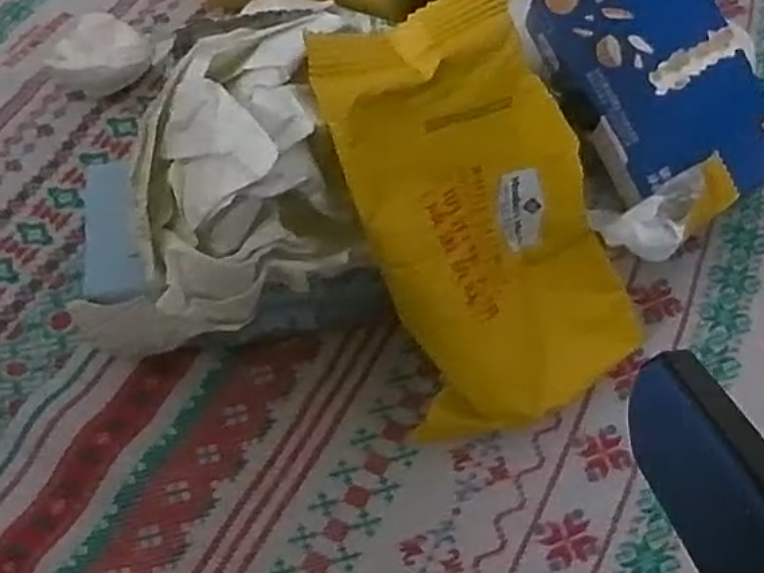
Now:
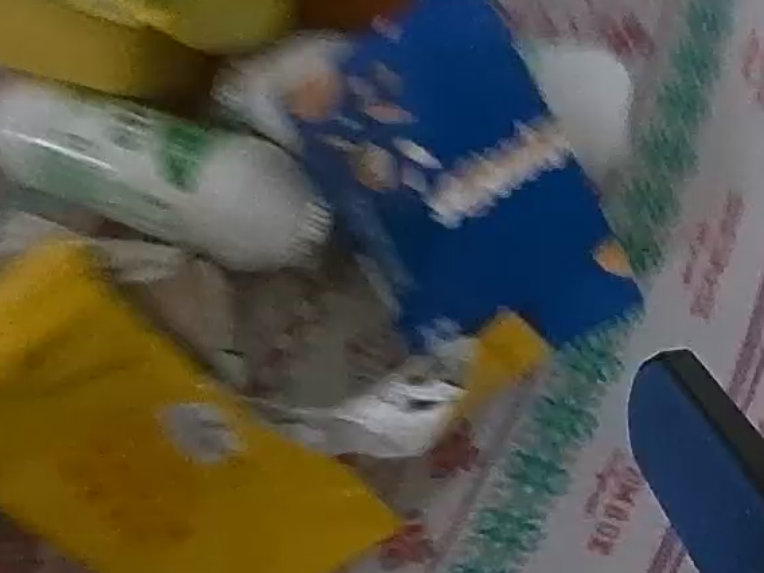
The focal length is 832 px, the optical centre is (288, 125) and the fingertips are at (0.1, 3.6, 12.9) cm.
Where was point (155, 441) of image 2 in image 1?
[484, 211]
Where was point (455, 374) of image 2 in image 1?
[684, 198]
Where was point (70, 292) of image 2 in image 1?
[485, 18]
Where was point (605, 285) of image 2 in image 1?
out of view
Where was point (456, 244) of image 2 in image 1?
[667, 112]
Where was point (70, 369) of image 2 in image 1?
[455, 101]
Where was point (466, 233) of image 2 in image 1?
[674, 104]
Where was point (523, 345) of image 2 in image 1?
[724, 187]
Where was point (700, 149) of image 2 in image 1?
out of view
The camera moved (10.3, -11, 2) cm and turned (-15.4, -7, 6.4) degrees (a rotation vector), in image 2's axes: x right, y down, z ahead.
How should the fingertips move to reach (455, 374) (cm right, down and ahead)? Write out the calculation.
Match in image 1: (684, 198)
Lens distortion: noticeable, but triangulation still works here
Without the rotation = (684, 198) rotated by (15.4, 7, -6.4) degrees = (821, -86)
Disparity in y = -86 - 374 = -460 px
Pixels from centre = -86 - 125 = -211 px
Depth = (focal length * move down - pixels from centre * move ahead) / disparity = (832 * (-11) - (-211) * 2) / (-460) = (-9152 - (-422)) / (-460) = -8730 / (-460) = 19.0 cm
Right of the camera ~ 4.0 cm
Down from the camera ~ 6.0 cm
From the fingertips = (right, down, depth) - fingertips = (4.0, 6.0, 19.0) - (0.1, 3.6, 12.9) = (3.9, 2.4, 6.1) cm
Between the fingers? no
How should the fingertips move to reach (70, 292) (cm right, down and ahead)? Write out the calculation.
Match in image 1: (485, 18)
Lens distortion: small
Without the rotation = (485, 18) rotated by (15.4, 7, -6.4) degrees = (589, -264)
Disparity in y = -264 - 292 = -556 px
Pixels from centre = -264 - 125 = -389 px
Depth = (focal length * move down - pixels from centre * move ahead) / disparity = (832 * (-11) - (-389) * 2) / (-556) = (-9152 - (-778)) / (-556) = -8374 / (-556) = 15.1 cm
Right of the camera ~ -4.1 cm
Down from the camera ~ 3.2 cm
From the fingertips = (right, down, depth) - fingertips = (-4.1, 3.2, 15.1) - (0.1, 3.6, 12.9) = (-4.2, -0.4, 2.2) cm
Between the fingers? no
